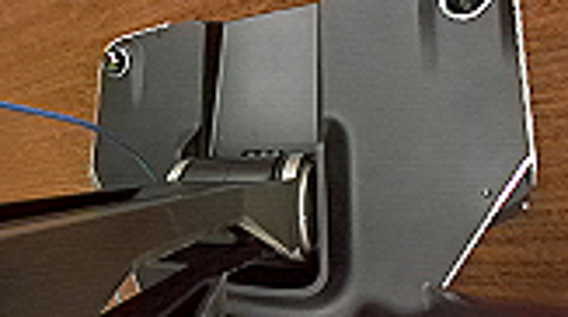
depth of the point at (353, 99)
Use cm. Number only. 40.8
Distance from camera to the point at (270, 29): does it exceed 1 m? no
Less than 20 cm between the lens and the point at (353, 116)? no
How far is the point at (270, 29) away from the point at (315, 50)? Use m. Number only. 0.091
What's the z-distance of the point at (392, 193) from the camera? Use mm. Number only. 381
